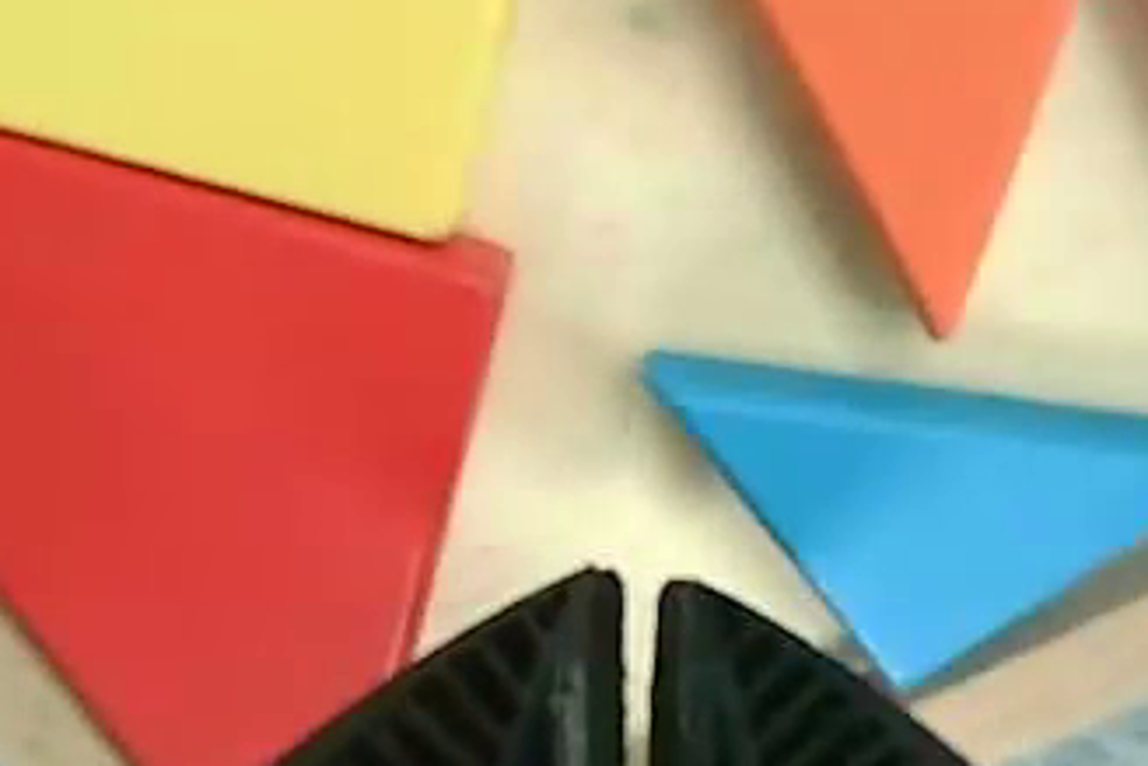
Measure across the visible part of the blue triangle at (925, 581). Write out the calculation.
Physical size ≈ 2.5 cm
Opposite edges: (912, 687), (951, 389)
Size in pixels = sqrt((951 - 912)^2 + (687 - 389)^2) = 301 px
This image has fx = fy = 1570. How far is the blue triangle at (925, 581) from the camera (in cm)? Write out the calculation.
Depth = focal length * physical size / size in pixels = 1570 * 2.5 / 301 = 13.0 cm
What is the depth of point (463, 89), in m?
0.112
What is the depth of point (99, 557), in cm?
12.5
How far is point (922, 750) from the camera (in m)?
0.103
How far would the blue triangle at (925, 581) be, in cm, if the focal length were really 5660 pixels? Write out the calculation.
Depth = focal length * physical size / size in pixels = 5660 * 2.5 / 301 = 47.0 cm
